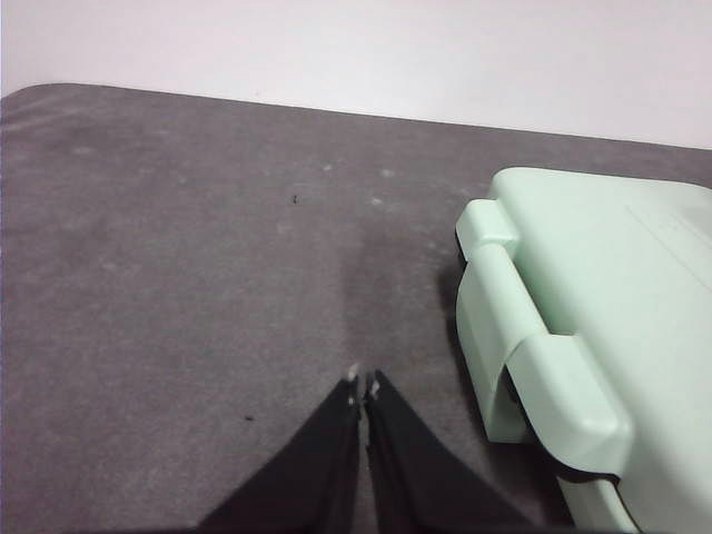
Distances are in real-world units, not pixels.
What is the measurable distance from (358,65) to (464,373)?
1.633ft

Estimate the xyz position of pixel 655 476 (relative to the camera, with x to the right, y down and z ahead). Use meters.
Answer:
(0.092, 0.066, 0.161)

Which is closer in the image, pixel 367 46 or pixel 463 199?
pixel 463 199

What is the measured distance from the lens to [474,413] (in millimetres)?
272

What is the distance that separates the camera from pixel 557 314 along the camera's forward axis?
0.226m

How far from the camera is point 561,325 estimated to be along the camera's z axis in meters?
0.220

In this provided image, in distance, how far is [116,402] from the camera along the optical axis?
252mm

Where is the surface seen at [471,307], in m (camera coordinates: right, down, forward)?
(0.057, 0.021, 0.271)

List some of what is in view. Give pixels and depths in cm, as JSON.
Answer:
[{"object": "flat mint-green cover", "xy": [601, 289], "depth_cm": 22.4}]

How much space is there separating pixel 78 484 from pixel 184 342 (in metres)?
0.093

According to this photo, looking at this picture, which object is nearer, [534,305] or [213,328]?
[534,305]

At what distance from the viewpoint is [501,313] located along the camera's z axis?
233 mm

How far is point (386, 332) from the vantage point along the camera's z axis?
320mm

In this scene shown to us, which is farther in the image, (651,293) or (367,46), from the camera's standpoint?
(367,46)

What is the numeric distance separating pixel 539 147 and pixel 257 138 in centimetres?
35.7

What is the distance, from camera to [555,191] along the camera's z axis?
31.2 centimetres

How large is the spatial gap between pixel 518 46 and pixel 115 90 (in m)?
0.526

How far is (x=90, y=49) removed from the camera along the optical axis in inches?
25.29
